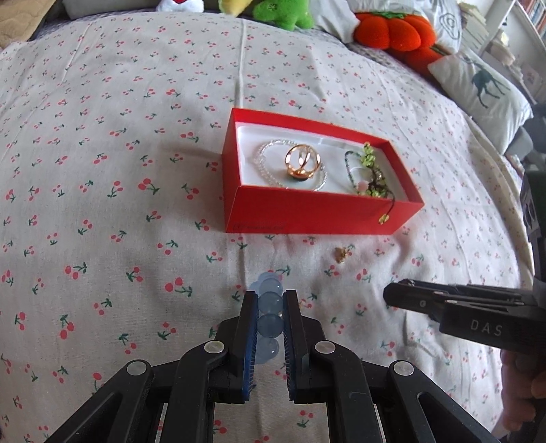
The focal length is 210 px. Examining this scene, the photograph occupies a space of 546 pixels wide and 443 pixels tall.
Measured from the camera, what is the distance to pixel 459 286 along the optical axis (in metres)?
0.16

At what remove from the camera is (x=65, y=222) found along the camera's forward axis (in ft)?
0.50

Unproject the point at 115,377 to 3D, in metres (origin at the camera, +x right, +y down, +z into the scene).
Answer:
(-0.051, 0.048, 0.058)

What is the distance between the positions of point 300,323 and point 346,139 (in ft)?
0.70

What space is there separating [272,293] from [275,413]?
0.298 ft

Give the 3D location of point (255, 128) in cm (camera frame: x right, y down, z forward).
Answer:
(-1.6, -9.2, 21.6)

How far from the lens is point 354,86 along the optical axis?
1.323ft

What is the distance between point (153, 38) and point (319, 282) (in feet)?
1.47

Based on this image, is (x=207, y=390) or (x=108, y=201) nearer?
(x=207, y=390)

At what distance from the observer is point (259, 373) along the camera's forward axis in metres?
0.15

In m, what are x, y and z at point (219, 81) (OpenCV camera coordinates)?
(-0.074, -0.204, 0.298)

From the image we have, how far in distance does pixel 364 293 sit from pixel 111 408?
8.08 inches

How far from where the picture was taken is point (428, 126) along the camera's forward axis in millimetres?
444

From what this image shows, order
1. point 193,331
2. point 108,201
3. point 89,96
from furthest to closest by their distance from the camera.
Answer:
point 89,96 → point 108,201 → point 193,331

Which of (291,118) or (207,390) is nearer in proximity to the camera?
(207,390)

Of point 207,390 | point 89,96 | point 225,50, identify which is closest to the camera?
point 207,390

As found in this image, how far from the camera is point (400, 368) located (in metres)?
0.07

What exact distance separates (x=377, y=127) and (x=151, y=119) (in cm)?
33.5

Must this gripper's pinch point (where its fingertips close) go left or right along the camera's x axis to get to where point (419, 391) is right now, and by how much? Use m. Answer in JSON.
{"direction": "right", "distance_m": 0.045}

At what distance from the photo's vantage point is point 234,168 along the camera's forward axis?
17.3cm

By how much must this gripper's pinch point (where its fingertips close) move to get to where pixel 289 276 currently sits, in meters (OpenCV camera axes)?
(0.013, 0.003, 0.066)

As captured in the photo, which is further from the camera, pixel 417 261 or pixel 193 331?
pixel 417 261

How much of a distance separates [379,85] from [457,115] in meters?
0.27

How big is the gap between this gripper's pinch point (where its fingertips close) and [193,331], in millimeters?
67

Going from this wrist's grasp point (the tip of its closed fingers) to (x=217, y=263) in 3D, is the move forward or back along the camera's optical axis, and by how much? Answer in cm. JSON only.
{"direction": "forward", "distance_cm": 5.0}

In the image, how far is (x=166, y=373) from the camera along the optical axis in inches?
2.70

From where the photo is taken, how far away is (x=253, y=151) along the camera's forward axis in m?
0.21
